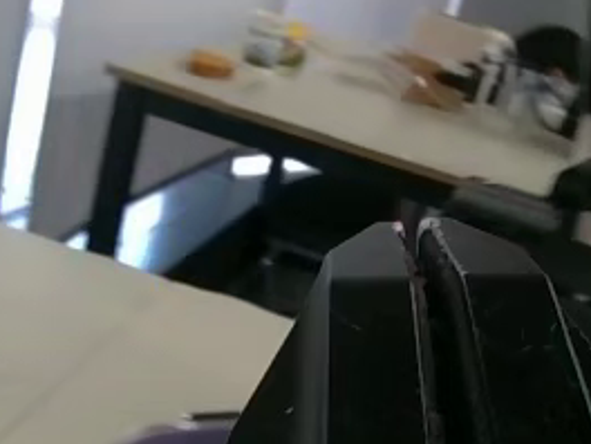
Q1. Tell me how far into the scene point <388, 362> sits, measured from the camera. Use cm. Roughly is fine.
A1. 7

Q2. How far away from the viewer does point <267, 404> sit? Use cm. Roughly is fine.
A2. 7

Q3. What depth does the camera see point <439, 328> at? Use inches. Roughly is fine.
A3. 3

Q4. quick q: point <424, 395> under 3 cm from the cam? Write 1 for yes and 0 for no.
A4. 0

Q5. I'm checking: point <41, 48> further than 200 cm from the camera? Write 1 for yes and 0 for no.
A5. 0

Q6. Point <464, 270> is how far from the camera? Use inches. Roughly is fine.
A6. 3

